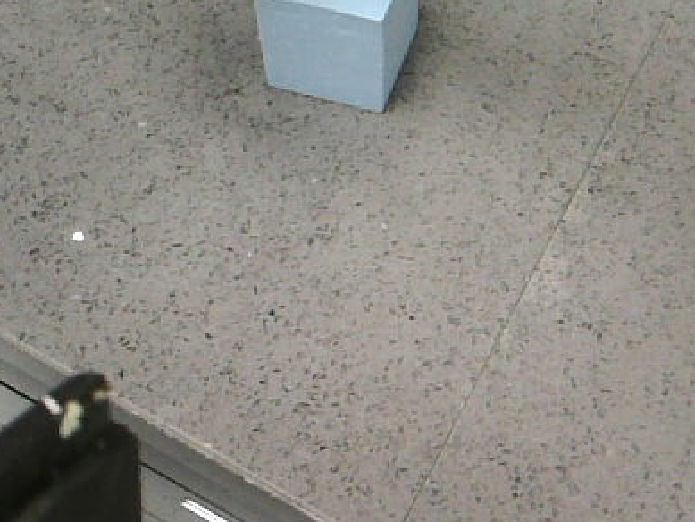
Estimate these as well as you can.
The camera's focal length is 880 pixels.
Q1. Depth-wise, which is further back, the surface at (624, 59) or the surface at (120, 404)? Answer in JSON.
A1. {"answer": "surface at (624, 59)"}

Q2. Along the viewing direction, how far away is the surface at (651, 449), in m? Answer in JSON.
A2. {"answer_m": 0.33}

Q3. Taking the surface at (676, 395) as the closer one, how much farther is the surface at (136, 118), in m? Answer in JSON.
A3. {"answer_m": 0.08}

Q4. What's the depth of the surface at (92, 387) in this frame, in m? Answer in JSON.
A4. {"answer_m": 0.11}

Q5. I'd like the distance from the camera to the surface at (552, 229). Report lengths in m. Answer in JSON.
A5. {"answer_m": 0.38}

Q6. how far away is the surface at (624, 59) from the surface at (676, 395)
Report lengths in m. Answer in JSON.
A6. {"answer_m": 0.17}

